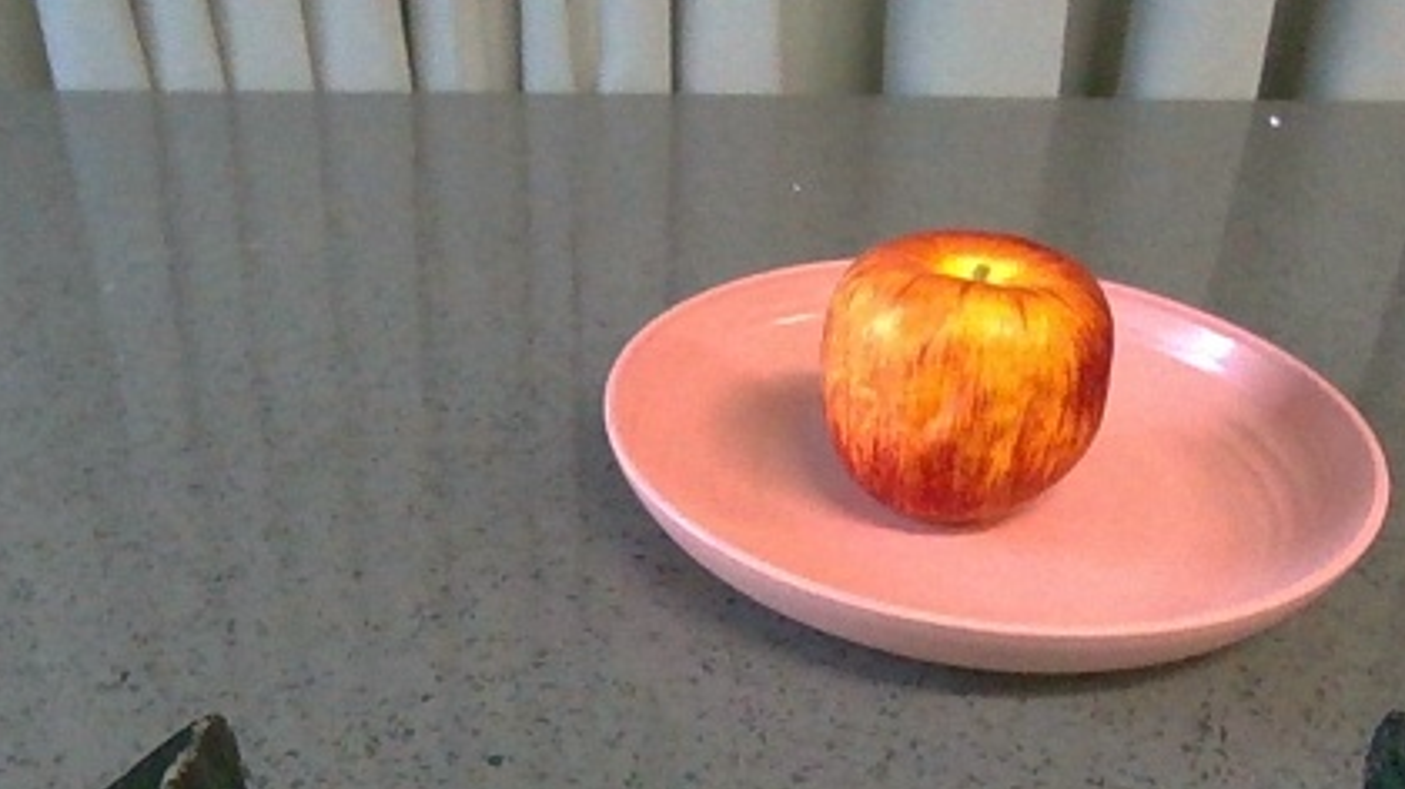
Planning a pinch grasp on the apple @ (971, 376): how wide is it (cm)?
~6.5 centimeters
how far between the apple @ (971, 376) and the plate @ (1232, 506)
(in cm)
~9.3 centimeters
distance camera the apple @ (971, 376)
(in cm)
~29.5 centimeters
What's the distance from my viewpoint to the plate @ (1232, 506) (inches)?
~13.3 inches
